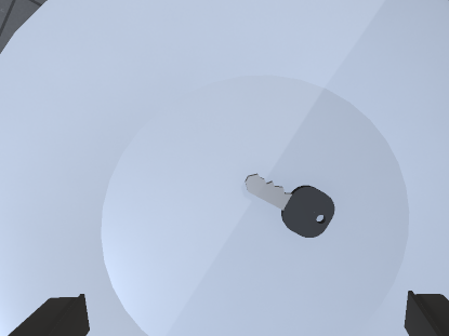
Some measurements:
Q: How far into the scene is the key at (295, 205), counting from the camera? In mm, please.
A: Close to 176 mm.
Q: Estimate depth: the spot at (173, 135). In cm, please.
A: Somewhere near 17.2 cm.
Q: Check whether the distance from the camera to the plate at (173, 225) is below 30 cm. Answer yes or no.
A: yes
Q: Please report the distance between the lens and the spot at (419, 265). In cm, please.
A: 18.5 cm or so.
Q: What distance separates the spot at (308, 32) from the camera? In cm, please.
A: The depth is 16.3 cm.
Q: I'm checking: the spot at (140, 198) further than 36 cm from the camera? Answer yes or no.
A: no
